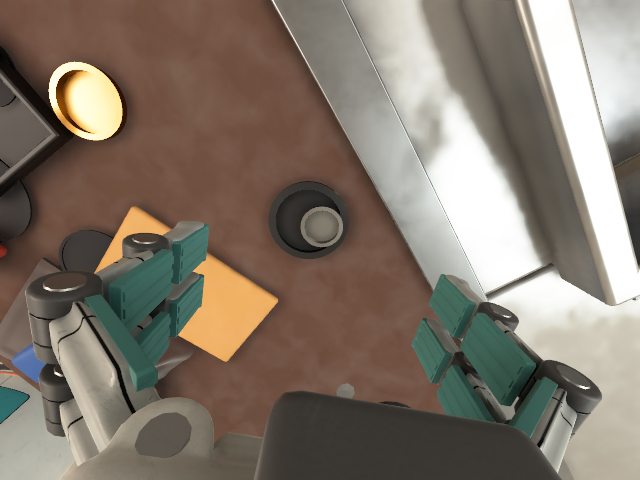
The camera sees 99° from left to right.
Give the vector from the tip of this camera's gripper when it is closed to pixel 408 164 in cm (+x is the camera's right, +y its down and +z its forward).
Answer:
(10.2, -11.3, 16.7)

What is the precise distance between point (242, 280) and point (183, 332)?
12.6 cm

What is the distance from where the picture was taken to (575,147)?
253 millimetres

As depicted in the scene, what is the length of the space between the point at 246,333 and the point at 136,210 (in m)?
0.22

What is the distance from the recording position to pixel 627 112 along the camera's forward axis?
39.1cm

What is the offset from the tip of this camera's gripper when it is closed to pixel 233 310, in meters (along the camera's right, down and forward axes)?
(-0.120, 0.072, 0.237)

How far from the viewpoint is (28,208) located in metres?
0.34

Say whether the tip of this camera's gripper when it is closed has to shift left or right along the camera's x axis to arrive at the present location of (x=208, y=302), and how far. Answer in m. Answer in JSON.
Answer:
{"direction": "left", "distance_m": 0.154}

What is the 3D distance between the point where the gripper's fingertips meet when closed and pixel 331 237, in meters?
0.20

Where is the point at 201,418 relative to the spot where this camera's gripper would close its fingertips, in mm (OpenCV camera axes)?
(-20, 5, -100)

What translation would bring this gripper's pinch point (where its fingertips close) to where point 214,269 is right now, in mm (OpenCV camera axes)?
(-139, 12, 215)

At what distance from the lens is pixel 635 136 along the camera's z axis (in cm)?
40.2

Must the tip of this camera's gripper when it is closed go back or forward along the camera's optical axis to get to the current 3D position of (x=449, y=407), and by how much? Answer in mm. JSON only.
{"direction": "back", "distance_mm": 31}

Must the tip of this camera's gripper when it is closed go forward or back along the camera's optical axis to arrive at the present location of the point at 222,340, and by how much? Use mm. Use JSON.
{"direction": "forward", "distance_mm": 255}

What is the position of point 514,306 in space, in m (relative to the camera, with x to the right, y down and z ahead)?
(0.279, 0.095, 0.394)

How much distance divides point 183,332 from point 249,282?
130 mm

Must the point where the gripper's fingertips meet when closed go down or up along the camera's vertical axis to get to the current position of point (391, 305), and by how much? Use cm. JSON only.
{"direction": "down", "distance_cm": 6.7}

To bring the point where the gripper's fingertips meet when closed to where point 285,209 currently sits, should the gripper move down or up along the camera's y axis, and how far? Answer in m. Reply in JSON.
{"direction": "up", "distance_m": 0.065}

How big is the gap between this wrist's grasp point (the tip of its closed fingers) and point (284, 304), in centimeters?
25.9

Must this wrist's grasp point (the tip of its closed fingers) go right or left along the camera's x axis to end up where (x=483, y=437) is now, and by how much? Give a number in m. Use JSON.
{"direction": "right", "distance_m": 0.018}
